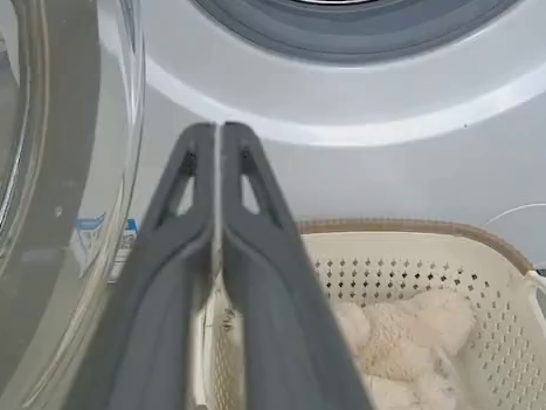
Q1. Depth to the spot at pixel (246, 93), please.
A1. I'd say 504 millimetres.

Q2. ok so the spot at pixel (472, 89) and the spot at pixel (426, 298), which one is further away from the camera in this shot
A2. That would be the spot at pixel (426, 298).

Q3. If I'm looking through this camera, how far away is the spot at pixel (271, 89)?
A3. 503 millimetres or so.

